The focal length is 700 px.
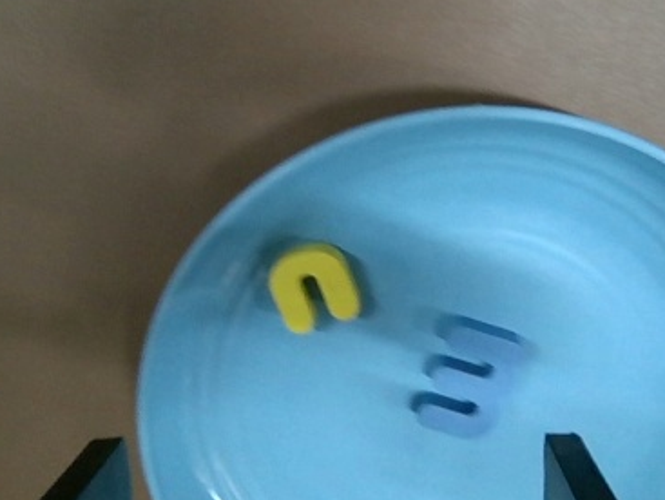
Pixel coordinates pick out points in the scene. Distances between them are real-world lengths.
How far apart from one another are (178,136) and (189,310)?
50 millimetres

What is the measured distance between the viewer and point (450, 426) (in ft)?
0.722

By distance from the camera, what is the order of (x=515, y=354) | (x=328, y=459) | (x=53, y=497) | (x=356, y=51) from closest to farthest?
1. (x=53, y=497)
2. (x=356, y=51)
3. (x=515, y=354)
4. (x=328, y=459)

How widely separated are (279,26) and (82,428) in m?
0.148

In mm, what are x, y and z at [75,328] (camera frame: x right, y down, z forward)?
(-81, 24, 232)

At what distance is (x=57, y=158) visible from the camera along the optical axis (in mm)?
213

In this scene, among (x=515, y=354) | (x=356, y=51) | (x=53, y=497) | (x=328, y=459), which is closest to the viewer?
(x=53, y=497)

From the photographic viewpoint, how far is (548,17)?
7.24 inches

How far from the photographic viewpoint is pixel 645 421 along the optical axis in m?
0.219

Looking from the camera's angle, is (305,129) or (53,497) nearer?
(53,497)

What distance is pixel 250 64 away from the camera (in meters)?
0.197

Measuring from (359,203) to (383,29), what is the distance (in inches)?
1.95

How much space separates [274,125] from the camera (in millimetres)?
203

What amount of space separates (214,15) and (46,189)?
75mm

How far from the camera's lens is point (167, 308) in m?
0.199

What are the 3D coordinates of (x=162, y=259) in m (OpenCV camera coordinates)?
(-0.052, 0.003, 0.221)

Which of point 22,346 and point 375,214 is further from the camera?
point 22,346

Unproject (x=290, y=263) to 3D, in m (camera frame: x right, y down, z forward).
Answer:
(-0.012, 0.003, 0.206)

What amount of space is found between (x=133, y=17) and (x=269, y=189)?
0.065 metres

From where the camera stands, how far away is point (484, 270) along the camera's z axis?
0.208 meters

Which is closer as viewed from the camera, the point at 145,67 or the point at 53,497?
the point at 53,497

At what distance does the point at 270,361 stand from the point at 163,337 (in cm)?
3.6

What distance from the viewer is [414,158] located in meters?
0.193
